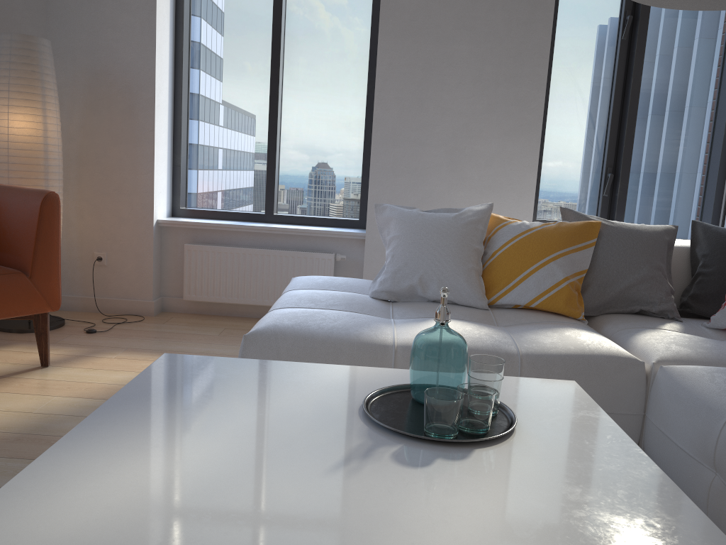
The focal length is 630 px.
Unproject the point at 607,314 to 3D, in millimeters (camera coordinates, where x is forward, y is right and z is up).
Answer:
(2675, 1039, -176)

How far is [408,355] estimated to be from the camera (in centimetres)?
205

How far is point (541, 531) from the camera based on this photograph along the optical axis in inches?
36.2

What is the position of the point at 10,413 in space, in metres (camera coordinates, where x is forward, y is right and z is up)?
(2.32, -1.30, -0.52)

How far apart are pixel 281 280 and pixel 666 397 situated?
2.49 metres

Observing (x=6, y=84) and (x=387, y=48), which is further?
(x=387, y=48)

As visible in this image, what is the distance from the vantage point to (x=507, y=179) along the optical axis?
148 inches

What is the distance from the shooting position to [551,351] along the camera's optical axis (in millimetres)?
2080

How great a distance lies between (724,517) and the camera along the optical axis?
5.17 ft

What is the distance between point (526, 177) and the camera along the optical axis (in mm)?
3760

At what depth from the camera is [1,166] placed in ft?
10.6

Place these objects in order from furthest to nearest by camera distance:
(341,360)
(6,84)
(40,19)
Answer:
(40,19), (6,84), (341,360)

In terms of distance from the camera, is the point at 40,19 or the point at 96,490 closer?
the point at 96,490

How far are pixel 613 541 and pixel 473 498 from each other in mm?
210

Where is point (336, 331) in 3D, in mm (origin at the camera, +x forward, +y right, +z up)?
(2120, -90, -197)

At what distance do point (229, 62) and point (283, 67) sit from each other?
358 mm

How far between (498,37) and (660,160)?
1446 millimetres

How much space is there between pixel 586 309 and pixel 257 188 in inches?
95.4

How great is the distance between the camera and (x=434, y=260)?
8.63 feet

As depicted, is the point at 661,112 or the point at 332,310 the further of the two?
the point at 661,112

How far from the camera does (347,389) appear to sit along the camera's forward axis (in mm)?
1474

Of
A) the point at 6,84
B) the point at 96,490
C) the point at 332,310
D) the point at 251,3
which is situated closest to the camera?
the point at 96,490

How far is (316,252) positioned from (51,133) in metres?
1.61
